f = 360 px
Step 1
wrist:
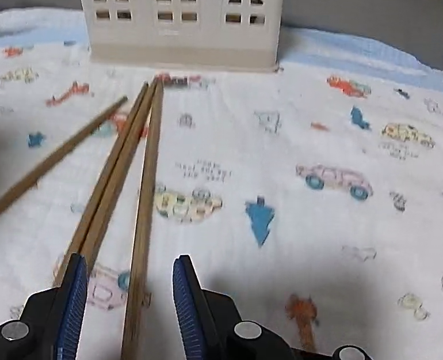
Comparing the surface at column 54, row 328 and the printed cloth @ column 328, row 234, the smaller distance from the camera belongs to the surface at column 54, row 328.
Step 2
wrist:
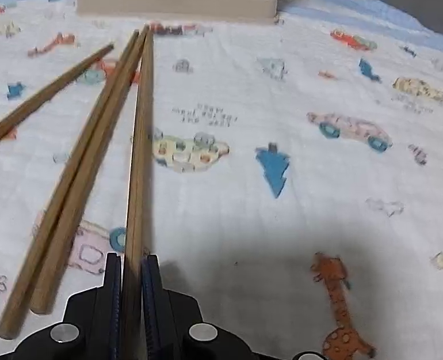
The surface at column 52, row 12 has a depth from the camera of twenty-nine centimetres.
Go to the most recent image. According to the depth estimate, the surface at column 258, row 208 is sixteen centimetres from the camera.
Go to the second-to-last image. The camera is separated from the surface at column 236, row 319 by nine centimetres.
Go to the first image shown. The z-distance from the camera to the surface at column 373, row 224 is twenty-one centimetres.
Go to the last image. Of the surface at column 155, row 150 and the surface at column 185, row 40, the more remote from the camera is the surface at column 185, row 40.
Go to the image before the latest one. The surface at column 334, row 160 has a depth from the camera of twenty-five centimetres.
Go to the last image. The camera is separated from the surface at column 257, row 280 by fourteen centimetres.
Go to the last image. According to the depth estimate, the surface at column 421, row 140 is twenty-one centimetres from the camera.
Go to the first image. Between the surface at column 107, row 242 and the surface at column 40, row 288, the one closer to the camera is the surface at column 40, row 288.
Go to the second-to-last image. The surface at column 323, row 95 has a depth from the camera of thirty-one centimetres.
